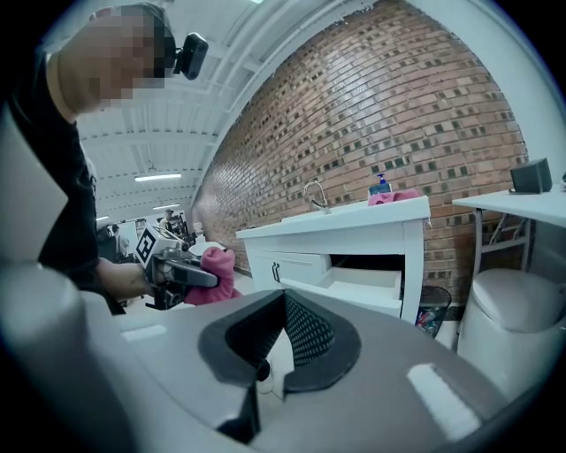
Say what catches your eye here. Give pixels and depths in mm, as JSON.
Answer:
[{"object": "cloth", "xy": [215, 269], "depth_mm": 188}]

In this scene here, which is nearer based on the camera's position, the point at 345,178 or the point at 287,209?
the point at 345,178

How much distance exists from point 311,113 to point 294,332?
124.0 centimetres

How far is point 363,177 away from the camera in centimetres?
72.4

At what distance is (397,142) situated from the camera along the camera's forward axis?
0.532 metres

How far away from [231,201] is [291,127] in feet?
5.090

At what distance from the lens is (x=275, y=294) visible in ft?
0.322

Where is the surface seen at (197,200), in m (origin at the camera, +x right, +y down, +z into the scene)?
(-3.354, -0.960, 4.591)

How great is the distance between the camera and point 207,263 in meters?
0.189

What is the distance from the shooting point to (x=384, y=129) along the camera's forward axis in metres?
0.560

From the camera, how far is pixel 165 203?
12.656ft

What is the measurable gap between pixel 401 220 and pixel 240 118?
220.8 centimetres

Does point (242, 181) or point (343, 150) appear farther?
point (242, 181)

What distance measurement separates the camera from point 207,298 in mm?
190

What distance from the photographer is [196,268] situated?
19.0cm

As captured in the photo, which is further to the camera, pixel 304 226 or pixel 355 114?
pixel 355 114

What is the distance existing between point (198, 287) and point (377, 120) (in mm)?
1068

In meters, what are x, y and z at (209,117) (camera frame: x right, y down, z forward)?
(-1.373, -1.971, 1.849)
